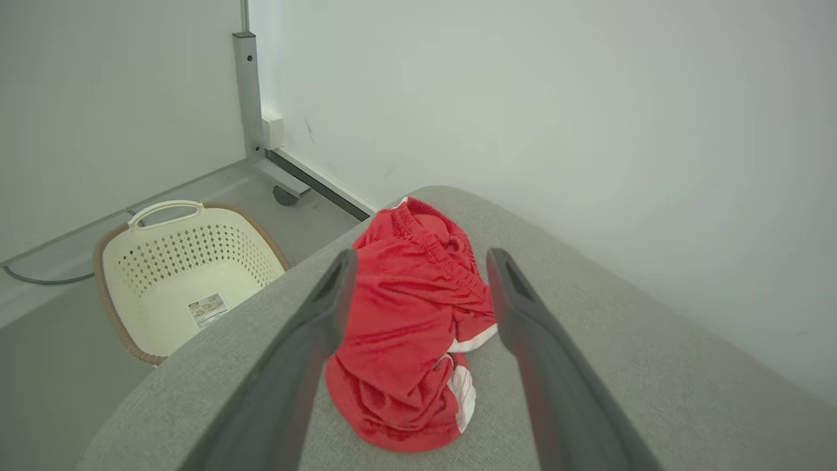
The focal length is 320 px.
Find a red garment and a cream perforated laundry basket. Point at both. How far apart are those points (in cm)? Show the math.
Red garment: at (402, 391), depth ≈ 21.8 cm
Cream perforated laundry basket: at (181, 267), depth ≈ 61.1 cm
Difference in the image plane ≈ 46.4 cm
Depth difference = 61.1 - 21.8 = 39.3 cm
Total distance = √(difference in the image plane² + depth difference²) = √(46.4² + 39.3²) = 60.8 cm
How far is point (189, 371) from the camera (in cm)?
24.0
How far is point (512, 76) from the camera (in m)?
0.51
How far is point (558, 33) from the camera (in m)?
0.45
